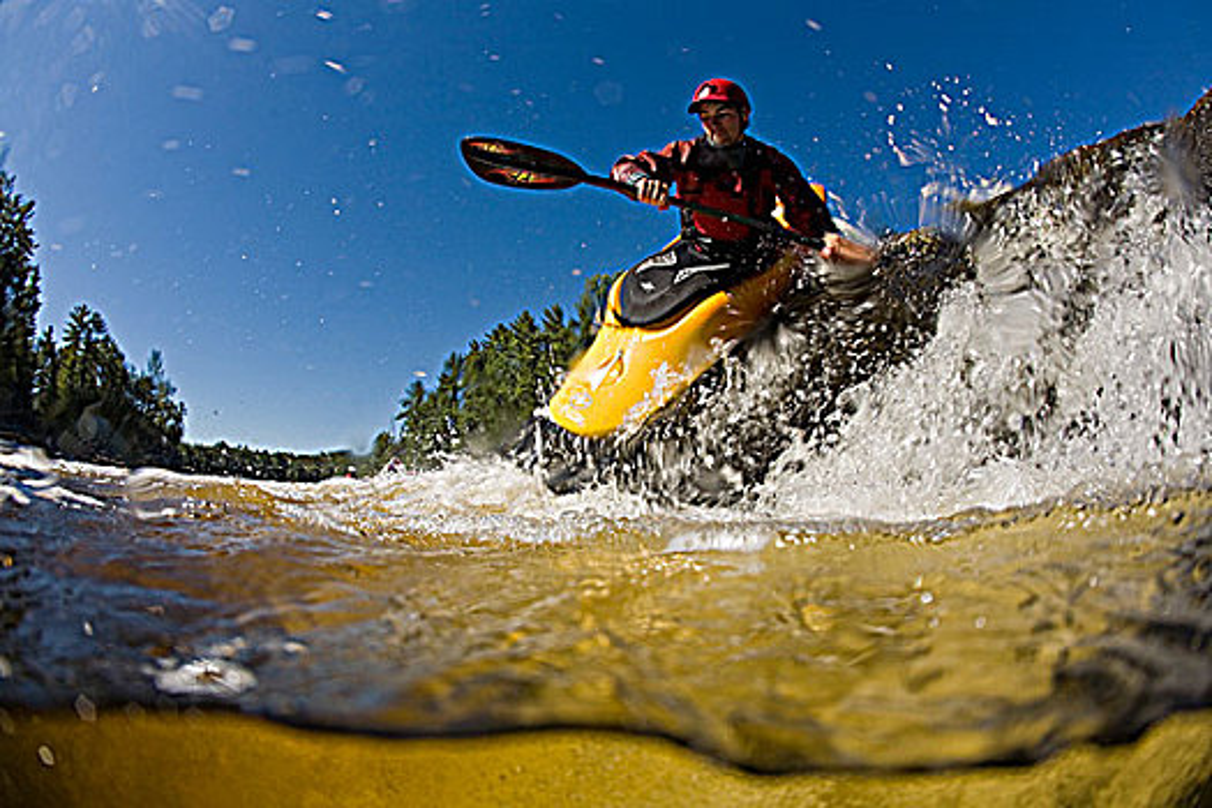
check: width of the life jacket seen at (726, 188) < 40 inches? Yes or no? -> Yes
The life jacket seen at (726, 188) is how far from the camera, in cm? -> 347.0
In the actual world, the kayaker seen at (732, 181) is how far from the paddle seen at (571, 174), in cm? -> 77.8
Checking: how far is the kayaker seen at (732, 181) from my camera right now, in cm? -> 346.8
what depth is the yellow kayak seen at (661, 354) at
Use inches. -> 127.0
